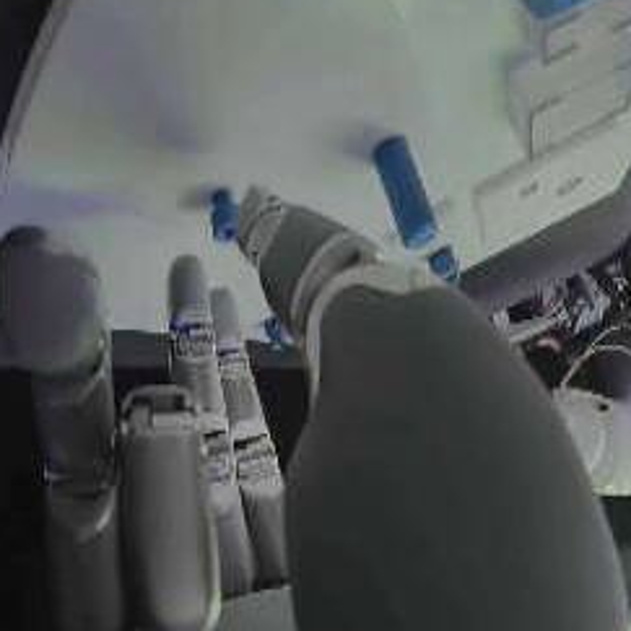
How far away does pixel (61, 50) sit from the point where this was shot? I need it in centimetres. 7.0 centimetres
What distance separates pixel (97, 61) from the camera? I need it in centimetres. 7.8 centimetres
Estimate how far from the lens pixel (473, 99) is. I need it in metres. 0.149 metres
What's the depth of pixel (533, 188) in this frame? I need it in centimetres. 22.8 centimetres
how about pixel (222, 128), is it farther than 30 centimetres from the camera No
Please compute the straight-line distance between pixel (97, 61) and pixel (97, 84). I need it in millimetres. 7 millimetres
